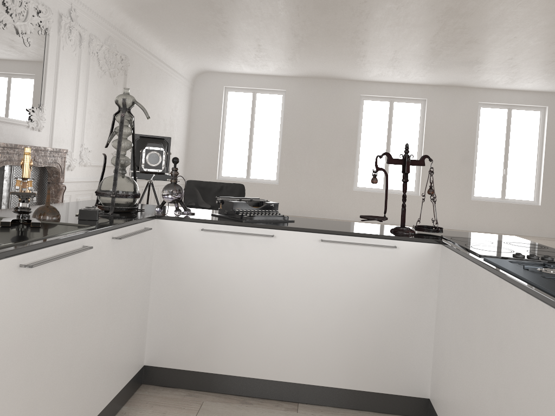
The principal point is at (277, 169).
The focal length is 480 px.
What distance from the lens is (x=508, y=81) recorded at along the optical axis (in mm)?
11750

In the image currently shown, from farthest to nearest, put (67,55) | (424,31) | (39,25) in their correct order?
(424,31) > (67,55) > (39,25)

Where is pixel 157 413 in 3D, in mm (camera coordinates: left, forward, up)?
(556, 2219, -1130)

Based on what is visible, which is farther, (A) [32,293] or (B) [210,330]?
(B) [210,330]

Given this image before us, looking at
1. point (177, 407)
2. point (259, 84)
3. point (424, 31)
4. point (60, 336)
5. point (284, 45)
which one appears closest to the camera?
point (60, 336)

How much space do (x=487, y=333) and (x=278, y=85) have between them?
12001 millimetres

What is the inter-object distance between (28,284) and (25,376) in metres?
0.28

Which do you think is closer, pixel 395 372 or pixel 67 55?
pixel 395 372

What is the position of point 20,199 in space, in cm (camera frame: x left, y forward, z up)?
(99, 185, -11)

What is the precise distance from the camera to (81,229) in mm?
1790

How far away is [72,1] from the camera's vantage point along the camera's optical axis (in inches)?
273

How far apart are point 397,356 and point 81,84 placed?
258 inches

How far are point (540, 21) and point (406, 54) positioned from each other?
2.93 m

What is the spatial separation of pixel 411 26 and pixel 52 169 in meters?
6.05

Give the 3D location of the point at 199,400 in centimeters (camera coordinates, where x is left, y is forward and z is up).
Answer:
(39, 237, -114)

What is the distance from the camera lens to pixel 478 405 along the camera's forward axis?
170cm

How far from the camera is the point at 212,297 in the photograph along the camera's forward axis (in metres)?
2.47

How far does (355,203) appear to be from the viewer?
42.9ft

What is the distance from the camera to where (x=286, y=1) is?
7.46 m

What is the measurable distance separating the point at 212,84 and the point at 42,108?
7375 millimetres

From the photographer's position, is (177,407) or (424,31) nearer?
(177,407)

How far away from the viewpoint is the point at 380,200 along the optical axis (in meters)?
13.0

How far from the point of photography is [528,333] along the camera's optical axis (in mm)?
1355
